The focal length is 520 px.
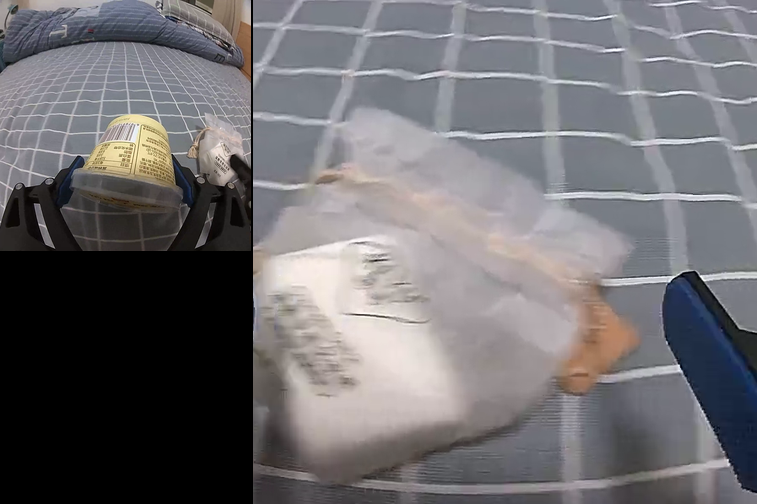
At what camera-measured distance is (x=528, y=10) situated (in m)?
0.291

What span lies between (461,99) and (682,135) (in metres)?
0.110

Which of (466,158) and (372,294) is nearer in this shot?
(372,294)

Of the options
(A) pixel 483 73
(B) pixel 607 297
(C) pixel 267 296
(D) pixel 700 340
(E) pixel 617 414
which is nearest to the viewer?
(D) pixel 700 340

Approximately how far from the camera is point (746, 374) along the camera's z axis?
0.085 m

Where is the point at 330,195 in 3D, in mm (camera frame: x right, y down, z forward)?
(-57, -17, 162)

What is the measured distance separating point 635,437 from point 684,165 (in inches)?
5.02

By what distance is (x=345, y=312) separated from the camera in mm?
142

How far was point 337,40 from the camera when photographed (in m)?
0.252

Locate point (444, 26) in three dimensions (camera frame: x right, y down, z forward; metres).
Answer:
(-0.033, -0.125, 0.270)

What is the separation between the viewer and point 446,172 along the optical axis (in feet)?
0.548

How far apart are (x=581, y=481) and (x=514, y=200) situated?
0.306 ft

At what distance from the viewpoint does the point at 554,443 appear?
160mm

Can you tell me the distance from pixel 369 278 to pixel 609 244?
0.241 feet

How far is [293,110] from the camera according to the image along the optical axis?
220 millimetres

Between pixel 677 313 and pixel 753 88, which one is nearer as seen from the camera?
pixel 677 313

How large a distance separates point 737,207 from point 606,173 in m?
0.064

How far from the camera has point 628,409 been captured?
169mm

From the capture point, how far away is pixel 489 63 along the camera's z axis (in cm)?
25.4

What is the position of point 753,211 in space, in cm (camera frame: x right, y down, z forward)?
(11.5, -1.4, 22.2)

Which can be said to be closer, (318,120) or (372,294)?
(372,294)

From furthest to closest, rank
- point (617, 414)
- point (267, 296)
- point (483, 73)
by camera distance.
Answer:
point (483, 73), point (617, 414), point (267, 296)

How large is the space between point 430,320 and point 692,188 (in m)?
0.139
